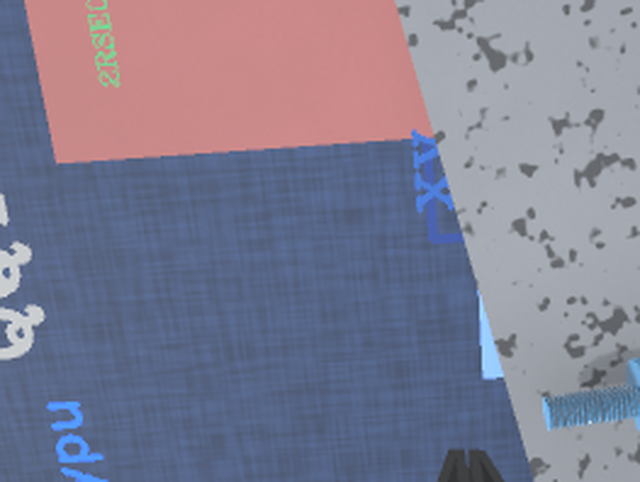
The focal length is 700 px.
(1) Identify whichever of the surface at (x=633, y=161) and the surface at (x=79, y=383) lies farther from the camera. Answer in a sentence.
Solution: In terms of distance to the camera, between the surface at (x=633, y=161) and the surface at (x=79, y=383) the larger belongs to the surface at (x=79, y=383).
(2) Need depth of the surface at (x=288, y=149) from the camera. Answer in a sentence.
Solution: Relative to the camera, the surface at (x=288, y=149) sits at a depth of 15.9 centimetres.
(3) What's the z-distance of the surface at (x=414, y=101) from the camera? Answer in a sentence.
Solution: Relative to the camera, the surface at (x=414, y=101) sits at a depth of 15.3 centimetres.
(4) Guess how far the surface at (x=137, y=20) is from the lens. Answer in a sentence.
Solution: The picture puts the surface at (x=137, y=20) at a depth of 15.6 centimetres.
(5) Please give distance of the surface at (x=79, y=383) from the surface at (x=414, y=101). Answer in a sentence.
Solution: distance from the surface at (x=79, y=383) to the surface at (x=414, y=101) is roughly 10.4 centimetres
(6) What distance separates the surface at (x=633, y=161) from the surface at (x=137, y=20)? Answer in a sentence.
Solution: A string stretched from the surface at (x=633, y=161) to the surface at (x=137, y=20) would measure 11.2 centimetres.
